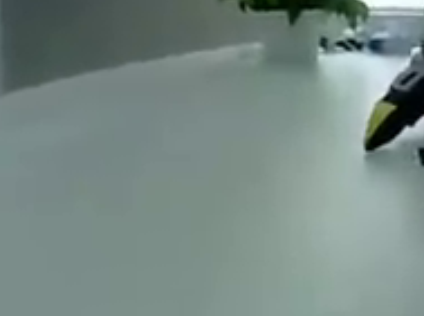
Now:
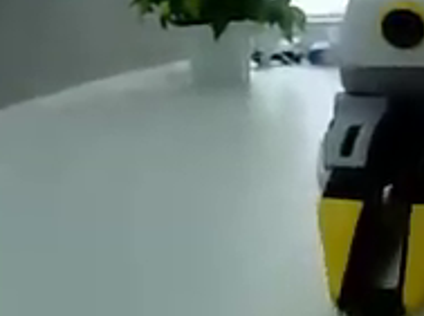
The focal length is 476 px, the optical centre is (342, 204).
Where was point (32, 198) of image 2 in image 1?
[158, 123]
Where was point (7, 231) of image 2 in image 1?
[146, 138]
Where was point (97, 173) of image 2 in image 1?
[206, 112]
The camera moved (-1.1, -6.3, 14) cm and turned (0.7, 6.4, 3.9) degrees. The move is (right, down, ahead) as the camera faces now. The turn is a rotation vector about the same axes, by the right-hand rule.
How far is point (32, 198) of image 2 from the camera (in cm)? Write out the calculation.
Match in image 1: (158, 123)
Lens distortion: too large to triangulate
Depth ≈ 32.4 cm
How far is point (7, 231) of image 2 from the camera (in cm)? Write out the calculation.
Match in image 1: (146, 138)
Lens distortion: too large to triangulate
Depth ≈ 26.5 cm
